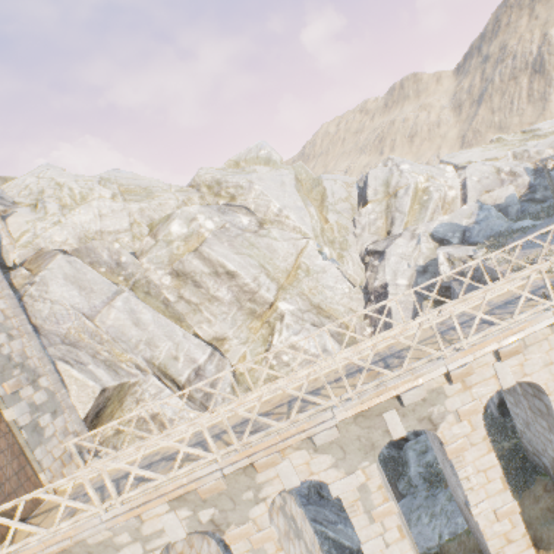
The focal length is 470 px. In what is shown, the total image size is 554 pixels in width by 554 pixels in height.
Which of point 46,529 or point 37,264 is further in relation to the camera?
point 37,264

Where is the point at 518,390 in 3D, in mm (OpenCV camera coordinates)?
(7489, 3517, 13365)

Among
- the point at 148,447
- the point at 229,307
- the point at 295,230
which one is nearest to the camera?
the point at 148,447

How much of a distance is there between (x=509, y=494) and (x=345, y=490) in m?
4.40

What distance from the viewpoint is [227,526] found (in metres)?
11.9

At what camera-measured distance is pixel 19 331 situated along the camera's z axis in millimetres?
17898

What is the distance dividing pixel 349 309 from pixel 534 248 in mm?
12373

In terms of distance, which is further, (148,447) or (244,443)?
(148,447)

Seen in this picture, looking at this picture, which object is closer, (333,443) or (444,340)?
(333,443)

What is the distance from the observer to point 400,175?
108 feet

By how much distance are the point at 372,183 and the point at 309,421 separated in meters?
25.9

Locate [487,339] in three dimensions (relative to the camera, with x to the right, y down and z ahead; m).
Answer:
(5.26, 1.55, 10.91)

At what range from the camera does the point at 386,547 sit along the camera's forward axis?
11.7 metres

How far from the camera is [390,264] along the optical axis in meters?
28.6

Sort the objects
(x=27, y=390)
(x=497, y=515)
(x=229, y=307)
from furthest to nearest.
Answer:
(x=229, y=307) → (x=27, y=390) → (x=497, y=515)

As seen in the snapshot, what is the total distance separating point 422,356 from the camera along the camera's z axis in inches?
476

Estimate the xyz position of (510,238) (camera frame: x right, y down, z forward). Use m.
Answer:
(12.54, -2.08, 23.42)

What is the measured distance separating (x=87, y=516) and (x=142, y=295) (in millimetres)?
15633

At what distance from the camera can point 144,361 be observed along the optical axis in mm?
23111

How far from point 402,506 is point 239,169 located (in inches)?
981

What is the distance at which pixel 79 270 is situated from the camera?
24.6 metres

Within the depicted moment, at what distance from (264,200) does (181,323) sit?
34.3ft

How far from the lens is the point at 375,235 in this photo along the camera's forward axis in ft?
104
